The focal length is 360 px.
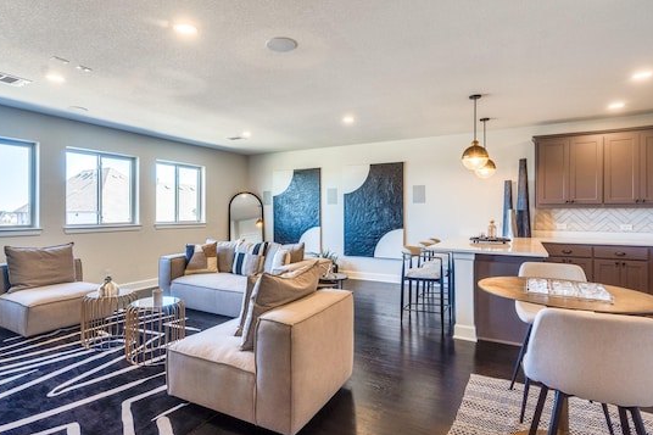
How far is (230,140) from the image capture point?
6.46 metres

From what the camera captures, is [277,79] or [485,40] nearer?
[485,40]

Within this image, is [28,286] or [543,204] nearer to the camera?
[28,286]

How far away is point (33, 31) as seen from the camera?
2473 millimetres

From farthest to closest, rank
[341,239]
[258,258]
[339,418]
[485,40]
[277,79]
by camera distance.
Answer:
[341,239], [258,258], [277,79], [485,40], [339,418]

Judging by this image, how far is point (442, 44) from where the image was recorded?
2783 mm

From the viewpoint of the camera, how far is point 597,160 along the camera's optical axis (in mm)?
4980

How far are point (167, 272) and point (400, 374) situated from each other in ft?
11.2

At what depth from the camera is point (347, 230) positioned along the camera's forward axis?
23.1 feet

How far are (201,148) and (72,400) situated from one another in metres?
5.33

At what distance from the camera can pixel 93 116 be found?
4772 mm

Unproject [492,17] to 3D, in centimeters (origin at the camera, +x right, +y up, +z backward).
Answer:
(111, 134, -240)

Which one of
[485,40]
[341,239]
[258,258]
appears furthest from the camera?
[341,239]

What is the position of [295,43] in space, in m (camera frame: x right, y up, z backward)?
(-0.25, 1.35, -2.72)

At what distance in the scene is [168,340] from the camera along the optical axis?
3466 millimetres

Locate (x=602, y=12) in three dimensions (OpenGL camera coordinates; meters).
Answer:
(1.80, 1.34, -2.38)

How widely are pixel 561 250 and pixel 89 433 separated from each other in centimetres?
535

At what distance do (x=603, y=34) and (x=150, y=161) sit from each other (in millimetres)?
6124

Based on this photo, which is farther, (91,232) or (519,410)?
(91,232)

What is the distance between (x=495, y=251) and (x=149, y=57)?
12.0ft

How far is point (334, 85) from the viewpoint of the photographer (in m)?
3.68

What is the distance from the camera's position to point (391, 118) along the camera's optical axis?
504 cm

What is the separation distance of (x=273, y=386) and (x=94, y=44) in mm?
2843
